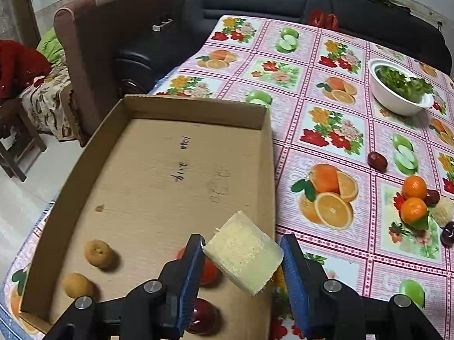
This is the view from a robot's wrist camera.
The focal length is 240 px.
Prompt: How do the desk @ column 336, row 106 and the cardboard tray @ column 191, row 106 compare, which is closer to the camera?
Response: the cardboard tray

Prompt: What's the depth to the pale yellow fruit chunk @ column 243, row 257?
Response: about 10.5 centimetres

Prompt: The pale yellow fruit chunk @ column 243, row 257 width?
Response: about 3.3 centimetres

